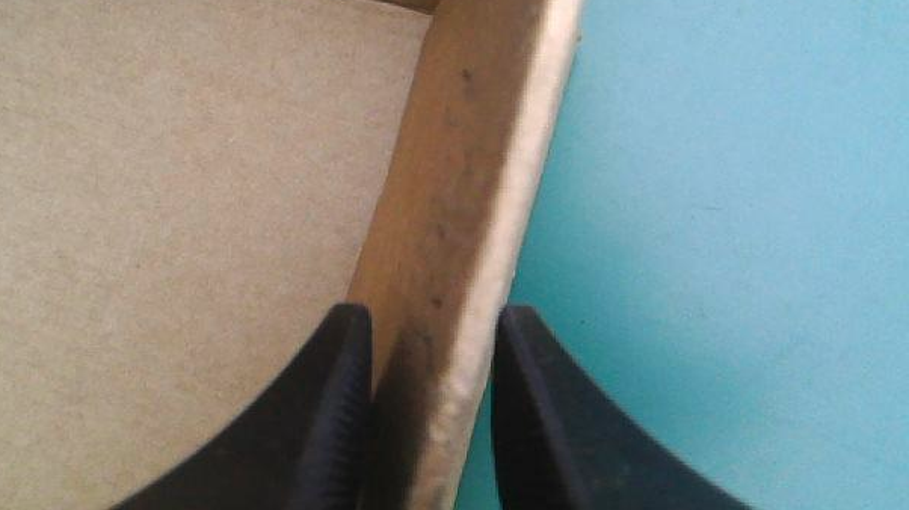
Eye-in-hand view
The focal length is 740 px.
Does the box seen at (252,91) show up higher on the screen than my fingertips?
yes

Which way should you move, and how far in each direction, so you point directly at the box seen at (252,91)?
left 1.9 in, up 0.8 in

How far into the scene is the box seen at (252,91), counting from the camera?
8.1 in

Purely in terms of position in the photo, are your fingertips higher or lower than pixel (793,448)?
higher

